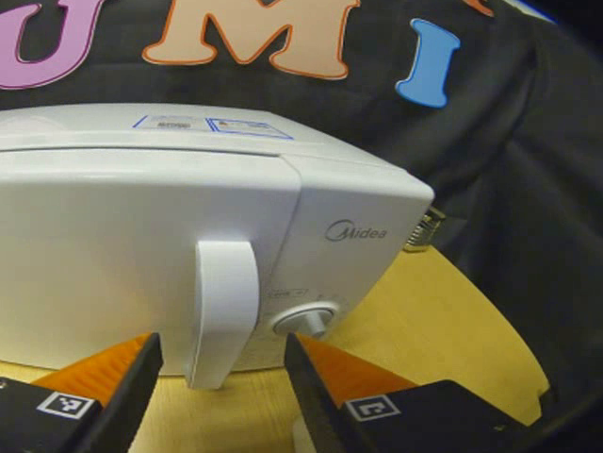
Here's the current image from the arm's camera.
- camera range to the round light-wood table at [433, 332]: 38 centimeters
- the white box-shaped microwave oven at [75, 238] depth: 9 centimeters
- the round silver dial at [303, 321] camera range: 17 centimeters
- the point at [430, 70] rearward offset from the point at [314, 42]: 8 centimeters
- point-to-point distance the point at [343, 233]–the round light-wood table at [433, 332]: 35 centimeters
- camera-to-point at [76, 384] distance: 7 centimeters
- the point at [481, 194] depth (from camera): 73 centimeters
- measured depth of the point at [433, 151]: 63 centimeters
